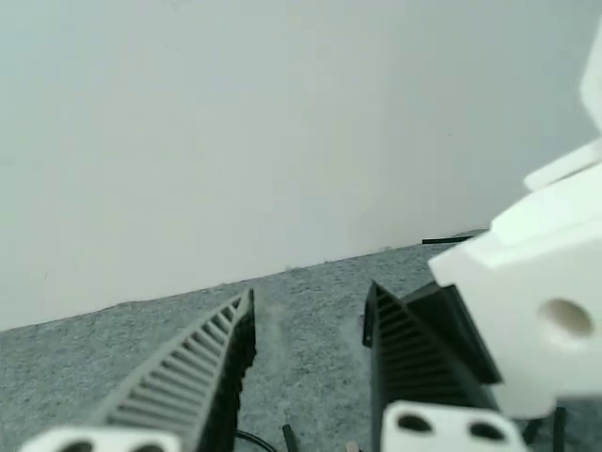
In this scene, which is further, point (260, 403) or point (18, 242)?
point (18, 242)

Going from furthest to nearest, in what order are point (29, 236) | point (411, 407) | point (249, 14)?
1. point (29, 236)
2. point (249, 14)
3. point (411, 407)

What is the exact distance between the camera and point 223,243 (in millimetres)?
450

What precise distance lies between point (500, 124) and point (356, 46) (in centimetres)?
18.3

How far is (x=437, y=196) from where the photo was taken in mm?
474

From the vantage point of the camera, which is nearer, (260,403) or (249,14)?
(260,403)

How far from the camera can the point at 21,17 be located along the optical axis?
0.34m

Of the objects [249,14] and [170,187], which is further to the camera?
[170,187]

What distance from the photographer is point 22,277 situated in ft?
1.41

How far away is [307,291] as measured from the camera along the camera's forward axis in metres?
0.43

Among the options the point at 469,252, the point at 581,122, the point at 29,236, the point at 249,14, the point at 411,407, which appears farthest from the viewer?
the point at 581,122

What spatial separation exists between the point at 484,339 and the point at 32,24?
408 mm

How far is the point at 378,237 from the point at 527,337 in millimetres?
387

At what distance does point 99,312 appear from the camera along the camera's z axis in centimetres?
45.8

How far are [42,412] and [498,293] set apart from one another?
1.196 feet

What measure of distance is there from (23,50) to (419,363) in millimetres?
407

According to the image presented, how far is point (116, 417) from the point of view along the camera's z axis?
78mm

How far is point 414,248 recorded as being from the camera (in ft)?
1.57

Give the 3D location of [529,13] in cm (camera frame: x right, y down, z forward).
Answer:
(22.3, -20.6, 41.1)

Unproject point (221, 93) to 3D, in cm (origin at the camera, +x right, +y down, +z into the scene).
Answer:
(-7.1, -12.2, 39.1)

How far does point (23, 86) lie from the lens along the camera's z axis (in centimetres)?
36.5

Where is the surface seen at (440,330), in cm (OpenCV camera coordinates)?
(3.6, 2.6, 10.8)

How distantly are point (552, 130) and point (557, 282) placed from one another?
45.9 cm
